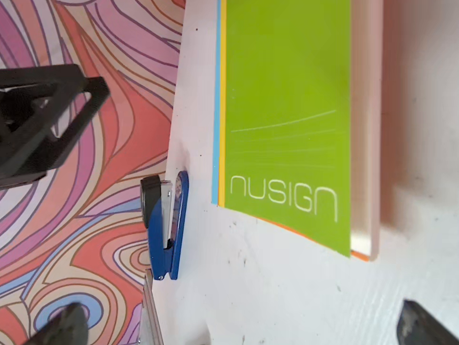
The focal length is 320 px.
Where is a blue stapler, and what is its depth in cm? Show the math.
Pixel: (165, 230)
Edge pixels: (164, 181), (164, 276)
Apparent size = 276 − 181 = 95 px
Physical size ≈ 13.2 cm
Depth = focal length × physical size ÷ apparent size = 320 × 13.2 ÷ 95 = 44.5 cm
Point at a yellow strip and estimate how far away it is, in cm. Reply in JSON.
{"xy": [222, 88], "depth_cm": 27.4}
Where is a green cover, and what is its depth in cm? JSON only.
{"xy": [282, 142], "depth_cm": 18.8}
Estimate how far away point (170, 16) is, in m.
0.546
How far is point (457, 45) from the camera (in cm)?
12.9
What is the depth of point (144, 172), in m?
0.606
